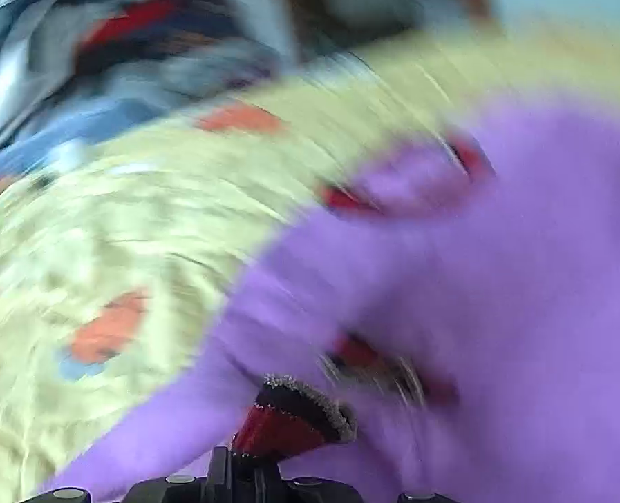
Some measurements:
the surface at (517, 406) camera distance:
22.3 cm
the surface at (104, 92) range from camera:
180.5 cm
the surface at (610, 136) range from camera:
44.9 cm
the surface at (246, 334) depth estimate:
30.1 cm
the surface at (103, 250) or the surface at (374, 234) farther away:
the surface at (103, 250)
depth of the surface at (86, 79):
175.7 cm
